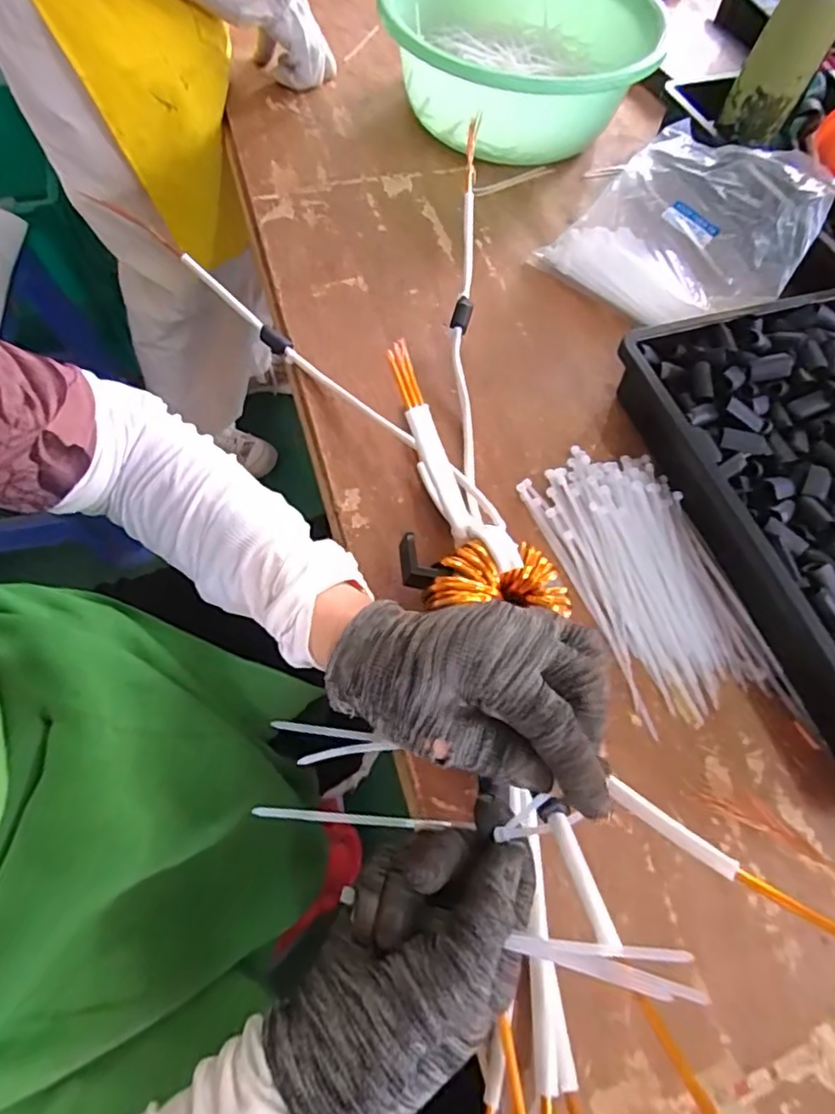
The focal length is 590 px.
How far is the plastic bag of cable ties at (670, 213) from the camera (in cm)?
58.4
